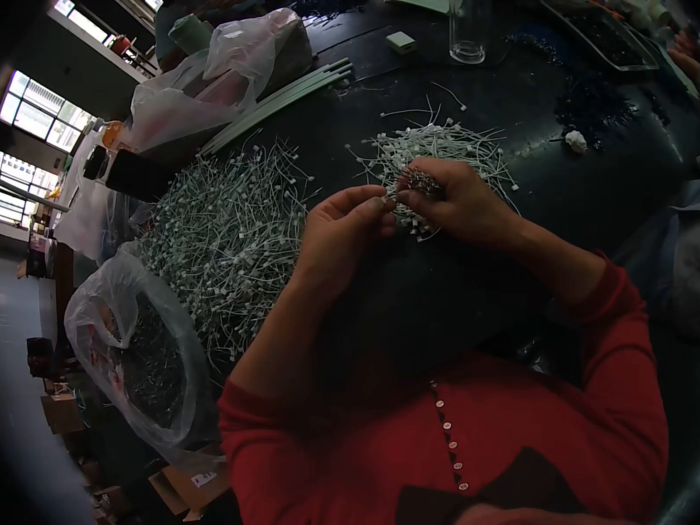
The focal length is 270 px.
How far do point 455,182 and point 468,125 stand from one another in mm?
177

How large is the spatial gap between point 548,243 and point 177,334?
48.2 cm

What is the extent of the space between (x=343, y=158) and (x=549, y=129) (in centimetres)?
32.5

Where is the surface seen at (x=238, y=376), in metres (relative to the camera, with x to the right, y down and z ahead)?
(-0.134, 0.133, 0.277)

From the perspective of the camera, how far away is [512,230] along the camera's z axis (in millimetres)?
207

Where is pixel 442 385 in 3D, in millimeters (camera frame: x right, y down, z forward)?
(109, 147, 282)

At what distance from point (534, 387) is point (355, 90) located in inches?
19.67

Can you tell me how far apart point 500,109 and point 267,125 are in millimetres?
386

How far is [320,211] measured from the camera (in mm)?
276

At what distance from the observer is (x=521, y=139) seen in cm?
29.4

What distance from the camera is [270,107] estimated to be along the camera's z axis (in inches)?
16.37

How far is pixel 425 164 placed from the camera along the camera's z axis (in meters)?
0.227

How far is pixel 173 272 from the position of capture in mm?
389

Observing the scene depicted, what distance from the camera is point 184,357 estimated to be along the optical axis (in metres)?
0.323

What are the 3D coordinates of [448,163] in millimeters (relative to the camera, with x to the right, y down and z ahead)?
(86, -89, 214)

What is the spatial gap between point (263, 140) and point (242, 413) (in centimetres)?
40.8

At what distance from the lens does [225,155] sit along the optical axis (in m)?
0.425

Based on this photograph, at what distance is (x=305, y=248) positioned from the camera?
26.0 centimetres
